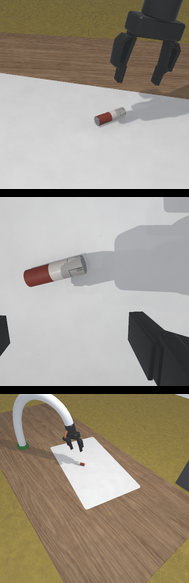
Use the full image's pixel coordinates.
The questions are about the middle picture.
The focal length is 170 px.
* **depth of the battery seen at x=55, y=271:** 17.7 centimeters
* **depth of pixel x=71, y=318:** 21.6 centimeters
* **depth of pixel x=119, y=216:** 17.3 centimeters
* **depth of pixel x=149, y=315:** 20.2 centimeters
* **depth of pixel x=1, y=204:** 18.2 centimeters
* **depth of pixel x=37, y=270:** 18.2 centimeters
